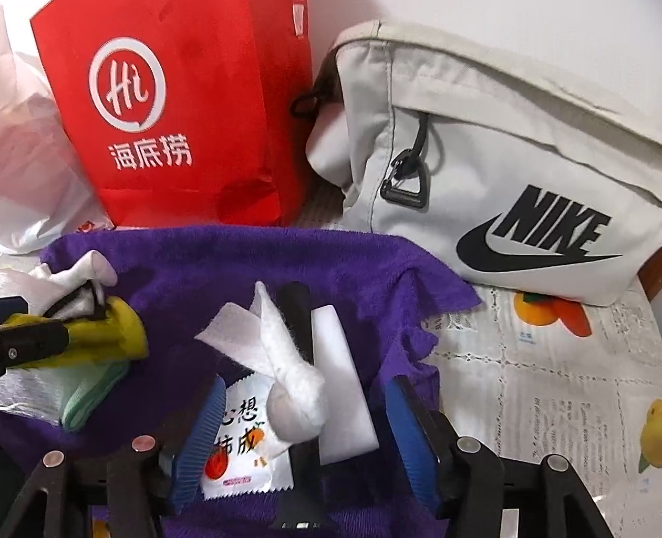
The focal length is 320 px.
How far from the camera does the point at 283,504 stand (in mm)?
115

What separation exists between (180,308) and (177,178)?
11.0 centimetres

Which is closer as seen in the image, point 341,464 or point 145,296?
point 341,464

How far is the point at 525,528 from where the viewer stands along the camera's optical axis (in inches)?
2.06

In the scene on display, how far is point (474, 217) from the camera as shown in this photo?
198mm

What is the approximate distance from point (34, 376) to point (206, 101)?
22.6cm

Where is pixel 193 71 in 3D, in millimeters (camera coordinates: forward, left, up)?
(177, 90, 138)

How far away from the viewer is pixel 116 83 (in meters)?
0.183

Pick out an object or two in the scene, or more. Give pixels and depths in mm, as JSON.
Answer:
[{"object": "purple towel", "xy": [341, 266], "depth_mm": 233}, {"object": "red paper bag", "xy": [184, 114], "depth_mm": 201}, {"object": "knotted white cloth", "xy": [294, 392], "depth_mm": 129}, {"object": "grey Nike bag", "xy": [509, 172], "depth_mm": 176}, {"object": "white strip", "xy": [341, 387], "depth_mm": 144}, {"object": "snack packet", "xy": [241, 461], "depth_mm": 129}]

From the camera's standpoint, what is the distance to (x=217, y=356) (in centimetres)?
19.8

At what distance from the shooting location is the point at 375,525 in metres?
0.120

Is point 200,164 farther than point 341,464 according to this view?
Yes

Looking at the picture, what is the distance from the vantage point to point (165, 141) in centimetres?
22.0

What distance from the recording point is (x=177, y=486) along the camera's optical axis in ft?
0.191

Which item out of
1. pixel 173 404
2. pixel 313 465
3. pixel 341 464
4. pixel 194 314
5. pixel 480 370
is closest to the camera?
pixel 313 465

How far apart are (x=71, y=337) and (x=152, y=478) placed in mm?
144

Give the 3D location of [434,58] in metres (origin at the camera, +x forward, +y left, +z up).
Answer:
(0.162, -0.066, 0.131)

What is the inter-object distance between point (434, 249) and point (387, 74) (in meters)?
0.125
